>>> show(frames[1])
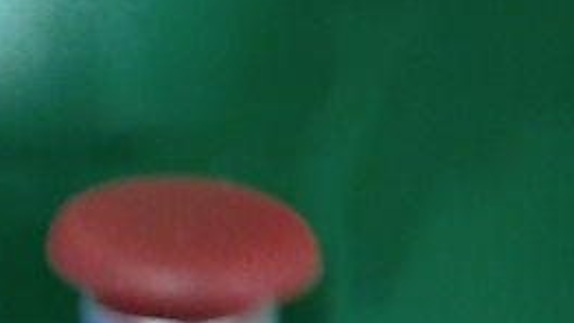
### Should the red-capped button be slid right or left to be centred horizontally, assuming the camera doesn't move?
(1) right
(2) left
(1)

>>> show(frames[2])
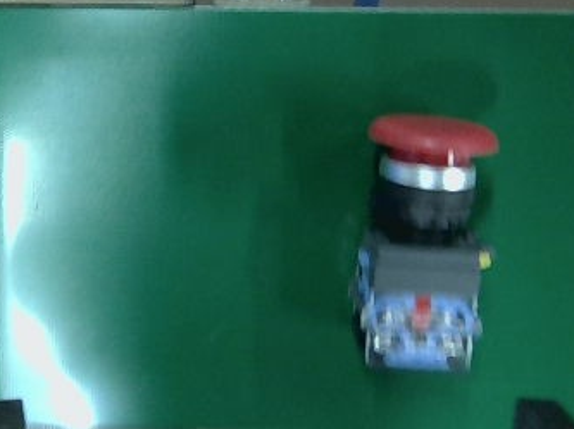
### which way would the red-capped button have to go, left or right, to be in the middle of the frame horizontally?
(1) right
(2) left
(2)

